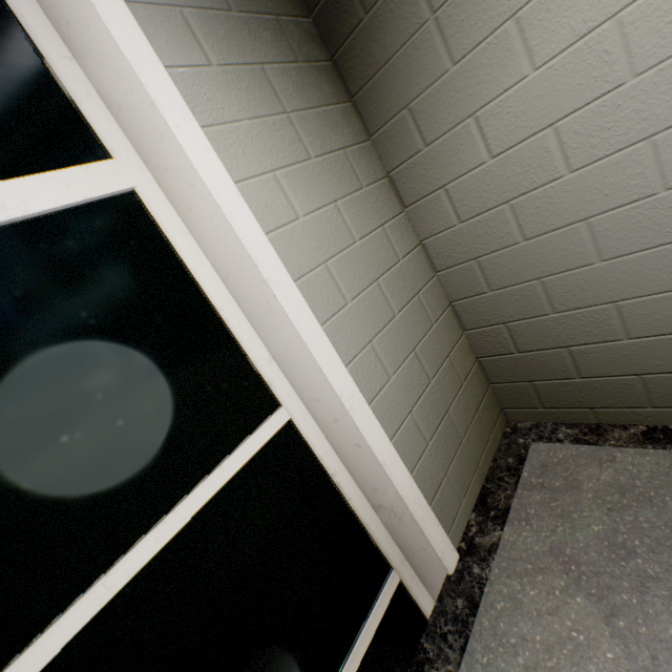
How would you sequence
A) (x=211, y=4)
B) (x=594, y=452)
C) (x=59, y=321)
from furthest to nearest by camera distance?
(x=594, y=452)
(x=211, y=4)
(x=59, y=321)

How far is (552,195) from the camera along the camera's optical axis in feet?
3.89

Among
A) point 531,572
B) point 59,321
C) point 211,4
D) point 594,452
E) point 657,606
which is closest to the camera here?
point 59,321

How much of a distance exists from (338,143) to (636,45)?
90cm

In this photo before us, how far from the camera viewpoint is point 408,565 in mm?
1405

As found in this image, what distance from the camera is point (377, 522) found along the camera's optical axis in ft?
4.38

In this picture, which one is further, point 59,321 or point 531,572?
point 531,572

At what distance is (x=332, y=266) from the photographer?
119cm

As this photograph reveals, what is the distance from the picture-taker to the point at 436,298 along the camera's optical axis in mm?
1589

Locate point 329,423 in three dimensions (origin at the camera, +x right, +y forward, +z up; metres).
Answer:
(-0.02, 1.19, -0.31)

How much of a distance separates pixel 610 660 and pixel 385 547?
2.28 feet

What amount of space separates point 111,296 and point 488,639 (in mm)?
1532

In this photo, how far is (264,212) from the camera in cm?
104

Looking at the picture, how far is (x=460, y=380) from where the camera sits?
1.60 m

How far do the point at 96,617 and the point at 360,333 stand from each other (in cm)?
103

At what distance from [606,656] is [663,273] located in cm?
115

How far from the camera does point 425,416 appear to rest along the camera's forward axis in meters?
1.39

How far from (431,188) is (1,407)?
1537 mm

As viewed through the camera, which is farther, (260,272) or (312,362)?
(312,362)

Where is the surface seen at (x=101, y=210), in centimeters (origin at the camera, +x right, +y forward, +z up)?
(-64, 92, 34)

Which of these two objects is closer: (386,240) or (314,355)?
(314,355)

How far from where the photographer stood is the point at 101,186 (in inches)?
35.8

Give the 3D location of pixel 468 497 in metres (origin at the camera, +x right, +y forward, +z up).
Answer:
(0.59, 1.49, -0.71)
